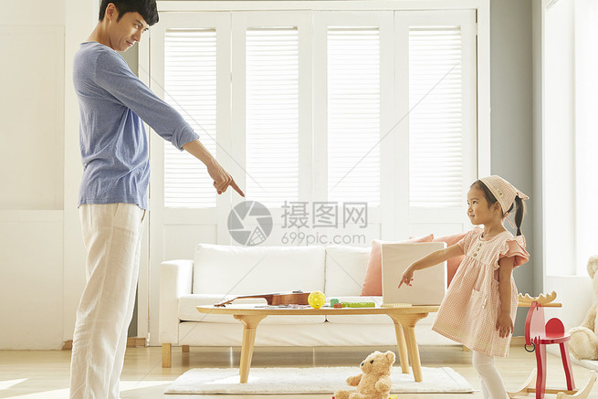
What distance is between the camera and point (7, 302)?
467cm

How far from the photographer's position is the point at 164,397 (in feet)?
9.78

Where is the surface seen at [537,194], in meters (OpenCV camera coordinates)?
(1.59, -0.03, 4.79)

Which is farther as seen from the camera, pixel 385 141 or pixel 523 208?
pixel 385 141

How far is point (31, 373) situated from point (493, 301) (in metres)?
2.46

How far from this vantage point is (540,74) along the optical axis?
475 cm

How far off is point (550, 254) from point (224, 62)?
251 centimetres

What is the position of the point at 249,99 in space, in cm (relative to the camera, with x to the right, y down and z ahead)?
(-34, -68, 494)

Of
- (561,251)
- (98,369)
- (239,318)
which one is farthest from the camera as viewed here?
(561,251)

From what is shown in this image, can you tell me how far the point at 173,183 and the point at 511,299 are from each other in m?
3.03

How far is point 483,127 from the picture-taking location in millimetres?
4870

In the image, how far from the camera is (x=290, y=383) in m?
3.24

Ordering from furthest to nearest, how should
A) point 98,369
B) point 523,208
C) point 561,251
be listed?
1. point 561,251
2. point 523,208
3. point 98,369

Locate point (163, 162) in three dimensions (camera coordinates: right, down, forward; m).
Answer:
(-0.93, -0.26, 4.94)

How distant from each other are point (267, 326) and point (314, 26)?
2.15 m

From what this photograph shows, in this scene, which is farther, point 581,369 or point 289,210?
point 289,210

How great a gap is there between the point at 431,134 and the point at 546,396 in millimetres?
2354

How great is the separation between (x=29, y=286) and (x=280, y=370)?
2.00 m

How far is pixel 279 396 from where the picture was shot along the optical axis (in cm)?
298

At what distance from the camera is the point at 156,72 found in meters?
4.95

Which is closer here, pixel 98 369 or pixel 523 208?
pixel 98 369

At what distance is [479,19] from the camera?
4919 mm

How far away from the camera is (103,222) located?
2125 millimetres
